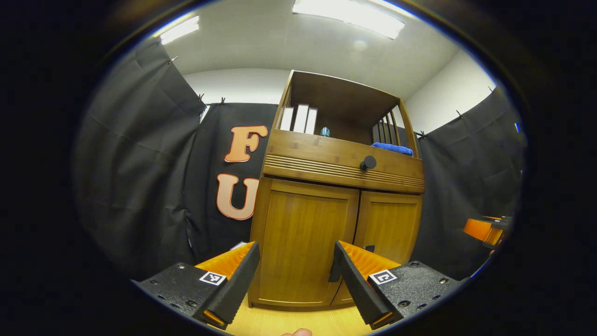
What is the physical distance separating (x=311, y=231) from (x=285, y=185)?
0.509 ft

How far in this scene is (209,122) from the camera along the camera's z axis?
1016mm

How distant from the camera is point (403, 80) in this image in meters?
1.479

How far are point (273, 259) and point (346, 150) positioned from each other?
414 millimetres

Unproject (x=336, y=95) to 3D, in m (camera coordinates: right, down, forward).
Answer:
(0.214, -0.454, 0.683)

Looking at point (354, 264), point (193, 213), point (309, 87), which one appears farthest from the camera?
point (193, 213)

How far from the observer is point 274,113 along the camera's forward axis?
3.445ft

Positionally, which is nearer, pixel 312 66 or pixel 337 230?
pixel 337 230

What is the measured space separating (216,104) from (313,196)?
1278 millimetres

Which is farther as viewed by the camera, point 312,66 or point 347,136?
point 312,66

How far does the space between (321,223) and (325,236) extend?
0.045m

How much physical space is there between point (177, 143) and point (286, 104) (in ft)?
2.640

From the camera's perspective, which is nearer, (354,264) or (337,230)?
(354,264)

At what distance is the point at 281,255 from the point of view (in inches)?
13.51

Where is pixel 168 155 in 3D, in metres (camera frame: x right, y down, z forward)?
(-0.832, -0.113, 0.699)

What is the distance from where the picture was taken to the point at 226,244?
2.831 feet

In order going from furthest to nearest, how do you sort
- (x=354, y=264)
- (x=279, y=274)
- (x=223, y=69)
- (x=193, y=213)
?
(x=223, y=69) → (x=193, y=213) → (x=279, y=274) → (x=354, y=264)

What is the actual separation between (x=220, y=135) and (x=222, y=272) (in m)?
1.128

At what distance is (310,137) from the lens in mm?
430

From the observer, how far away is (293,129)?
19.81 inches

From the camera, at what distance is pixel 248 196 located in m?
0.897

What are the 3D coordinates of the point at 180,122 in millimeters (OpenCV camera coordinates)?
(-838, -400, 776)

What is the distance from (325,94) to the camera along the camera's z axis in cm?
68.8
